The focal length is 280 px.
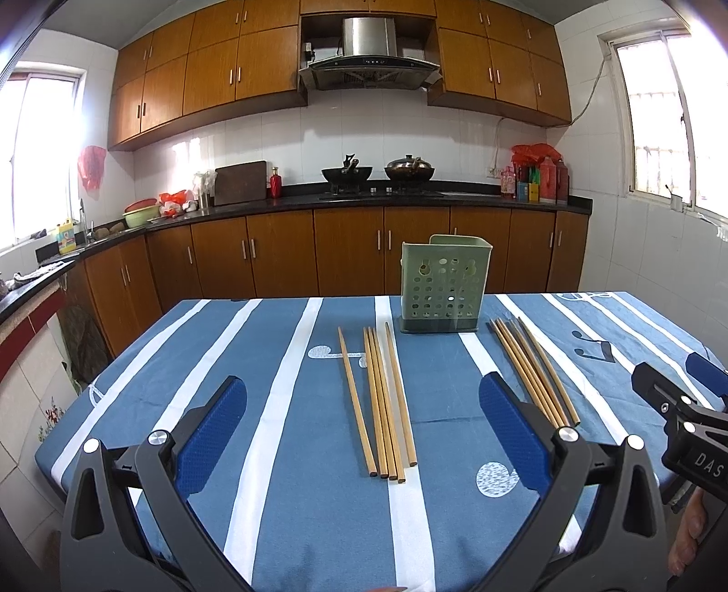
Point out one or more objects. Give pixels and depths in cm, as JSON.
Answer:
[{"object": "green perforated utensil holder", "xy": [445, 283], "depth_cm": 40.1}, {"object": "blue striped tablecloth", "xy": [282, 501], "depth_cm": 18.0}]

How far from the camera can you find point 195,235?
141.8 centimetres

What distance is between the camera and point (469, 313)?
424mm

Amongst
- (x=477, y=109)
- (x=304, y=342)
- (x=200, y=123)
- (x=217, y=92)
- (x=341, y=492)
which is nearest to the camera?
(x=341, y=492)

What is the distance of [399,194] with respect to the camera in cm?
154.5

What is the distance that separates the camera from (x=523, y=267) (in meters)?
1.632

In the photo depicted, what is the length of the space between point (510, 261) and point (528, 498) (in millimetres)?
1701

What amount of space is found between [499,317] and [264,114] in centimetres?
206.5

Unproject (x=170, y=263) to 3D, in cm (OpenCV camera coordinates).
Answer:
(-121.6, -20.4, 146.5)

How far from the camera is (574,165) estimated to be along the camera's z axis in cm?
154.8

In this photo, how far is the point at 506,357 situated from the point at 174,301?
6.203 ft

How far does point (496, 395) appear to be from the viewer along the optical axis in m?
0.096

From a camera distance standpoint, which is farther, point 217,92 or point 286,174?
point 286,174

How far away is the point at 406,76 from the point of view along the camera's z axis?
4.631 ft

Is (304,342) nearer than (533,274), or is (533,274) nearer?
(304,342)

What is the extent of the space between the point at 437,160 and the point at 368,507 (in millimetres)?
2137

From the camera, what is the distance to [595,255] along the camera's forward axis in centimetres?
150.1

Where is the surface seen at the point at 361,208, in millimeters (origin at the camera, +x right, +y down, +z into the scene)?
(-11, -462, 1448)
